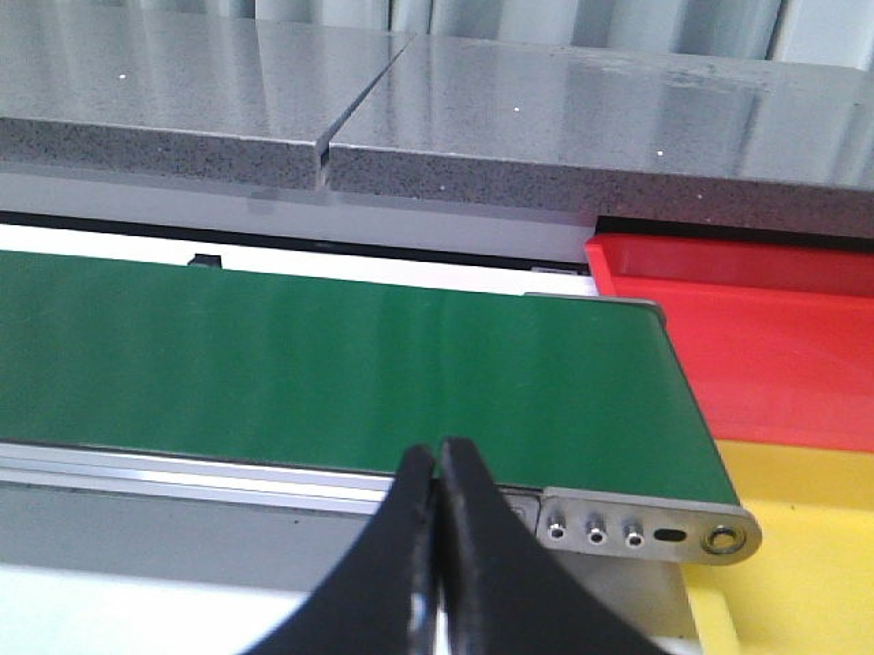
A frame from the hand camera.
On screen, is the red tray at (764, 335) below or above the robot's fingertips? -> above
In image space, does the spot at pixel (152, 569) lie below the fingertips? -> yes
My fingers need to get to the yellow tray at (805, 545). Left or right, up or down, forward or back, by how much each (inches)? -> right 6.8 inches, then down 5.7 inches, then forward 6.5 inches
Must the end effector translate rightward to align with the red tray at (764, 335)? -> yes
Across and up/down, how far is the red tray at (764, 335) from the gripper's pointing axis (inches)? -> right 9.2 inches, then down 4.6 inches
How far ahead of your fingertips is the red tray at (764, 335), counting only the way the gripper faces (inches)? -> 14.1 inches
